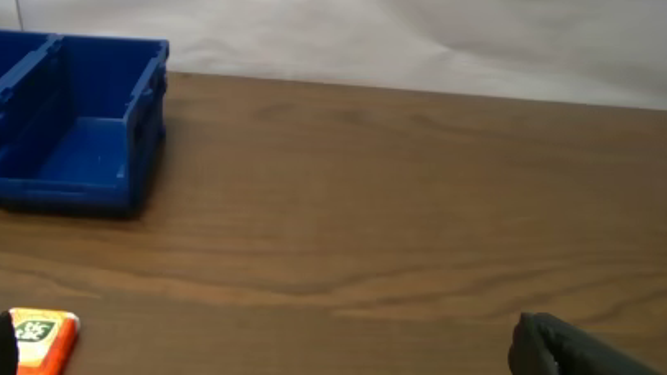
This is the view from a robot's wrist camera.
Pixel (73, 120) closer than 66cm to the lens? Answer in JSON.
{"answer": true}

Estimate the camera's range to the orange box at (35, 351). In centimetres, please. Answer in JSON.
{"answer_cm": 25.5}

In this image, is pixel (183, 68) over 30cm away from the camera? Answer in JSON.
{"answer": true}

